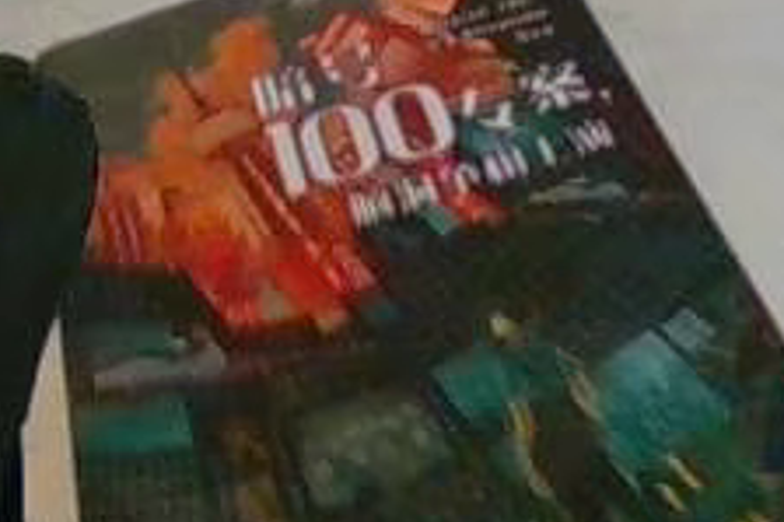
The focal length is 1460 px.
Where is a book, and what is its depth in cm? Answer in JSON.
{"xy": [453, 425], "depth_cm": 29.3}
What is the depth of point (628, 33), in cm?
39.6
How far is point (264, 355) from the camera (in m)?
0.312
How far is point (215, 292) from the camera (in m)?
0.327
